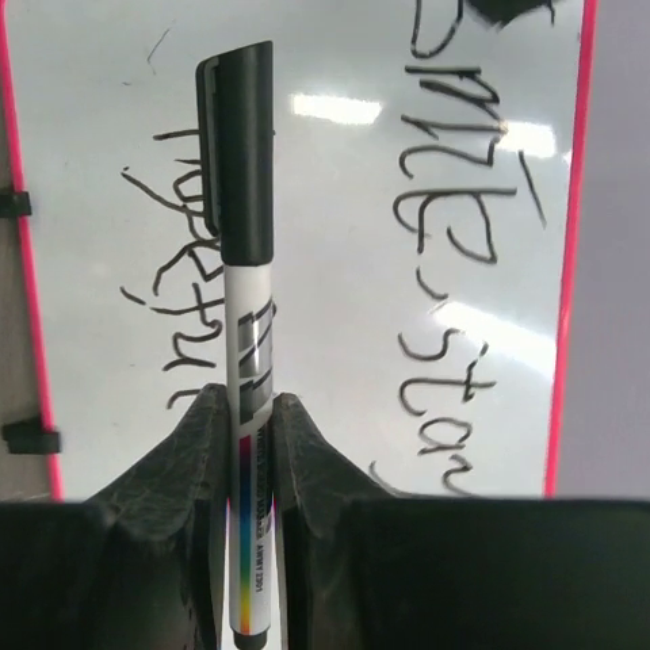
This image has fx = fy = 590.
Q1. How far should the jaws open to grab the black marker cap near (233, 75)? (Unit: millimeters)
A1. 14

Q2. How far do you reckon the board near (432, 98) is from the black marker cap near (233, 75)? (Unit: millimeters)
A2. 216

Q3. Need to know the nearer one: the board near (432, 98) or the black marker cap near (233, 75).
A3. black marker cap

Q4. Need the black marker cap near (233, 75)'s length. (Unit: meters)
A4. 0.039

